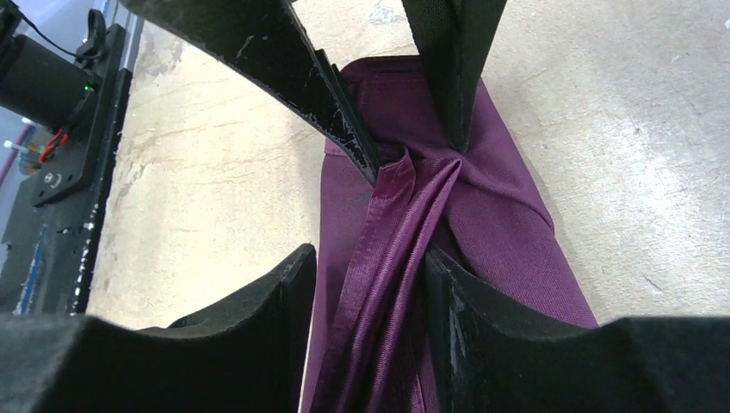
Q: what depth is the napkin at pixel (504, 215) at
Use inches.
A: 5.4 inches
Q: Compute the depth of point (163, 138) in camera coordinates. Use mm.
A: 288 millimetres
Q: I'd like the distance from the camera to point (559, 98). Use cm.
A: 15.5 centimetres
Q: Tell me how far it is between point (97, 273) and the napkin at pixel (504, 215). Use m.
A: 0.278 metres
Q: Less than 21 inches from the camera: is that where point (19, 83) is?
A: yes
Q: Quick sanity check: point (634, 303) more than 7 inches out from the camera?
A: no
